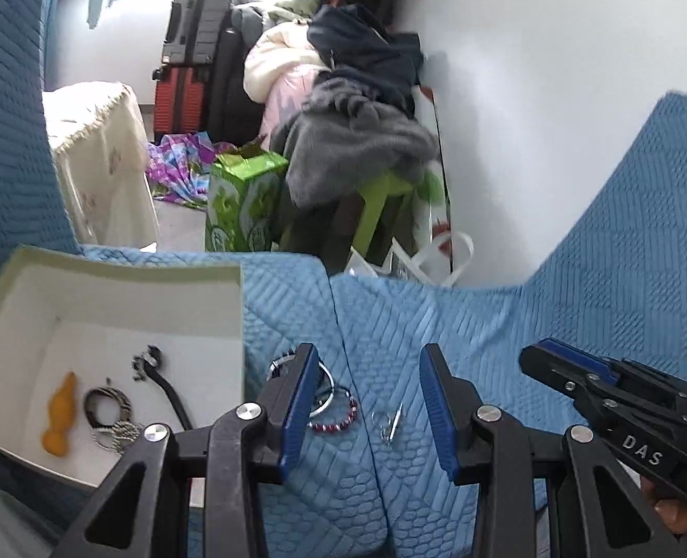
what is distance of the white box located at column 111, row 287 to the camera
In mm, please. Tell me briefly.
226 mm, roughly.
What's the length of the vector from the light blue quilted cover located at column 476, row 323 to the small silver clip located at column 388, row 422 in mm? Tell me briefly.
Around 231 mm.
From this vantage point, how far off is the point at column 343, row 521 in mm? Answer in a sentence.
The camera is 211 mm from the point at column 343, row 521.
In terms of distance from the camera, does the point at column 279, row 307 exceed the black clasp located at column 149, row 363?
yes
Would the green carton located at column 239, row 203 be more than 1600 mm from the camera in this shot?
no
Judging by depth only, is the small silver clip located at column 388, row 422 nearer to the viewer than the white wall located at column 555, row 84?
yes
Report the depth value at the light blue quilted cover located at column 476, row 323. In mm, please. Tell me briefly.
Maybe 446 mm.
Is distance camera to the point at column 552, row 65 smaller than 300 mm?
no
